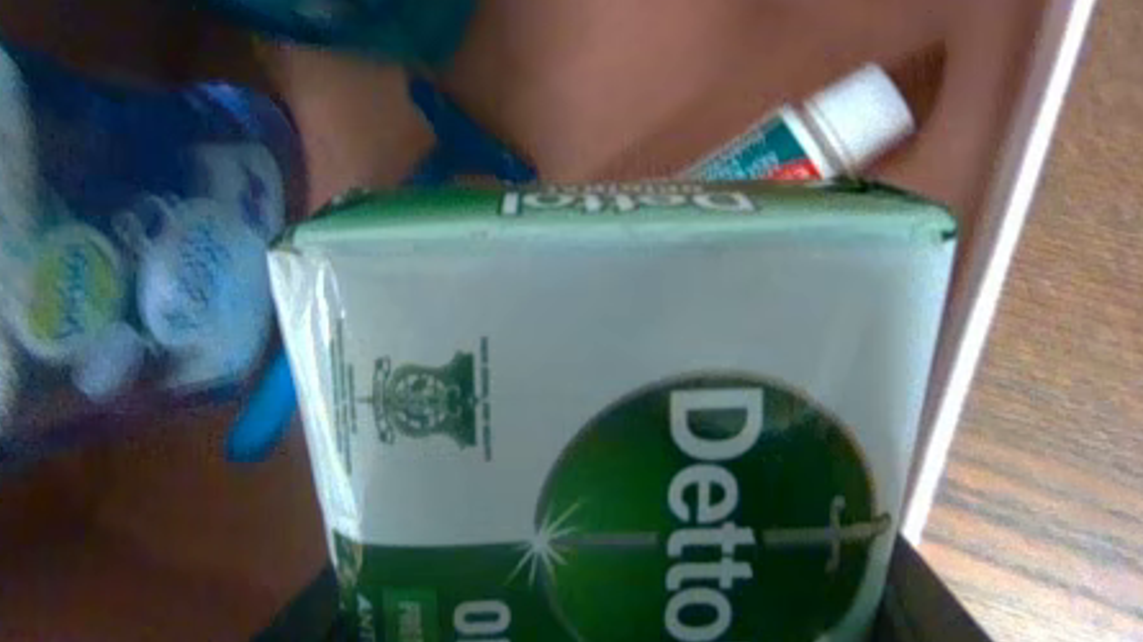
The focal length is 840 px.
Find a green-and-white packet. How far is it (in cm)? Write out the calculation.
Location: (610, 365)
Opposite edges: (312, 455), (910, 455)
Apparent span = 910 - 312 = 598 px
Real span ≈ 4.7 cm
Distance = focal length * real span / apparent span = 840 * 4.7 / 598 = 6.6 cm
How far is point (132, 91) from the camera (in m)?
0.169
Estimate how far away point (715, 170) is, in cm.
18.7
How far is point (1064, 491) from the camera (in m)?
0.191
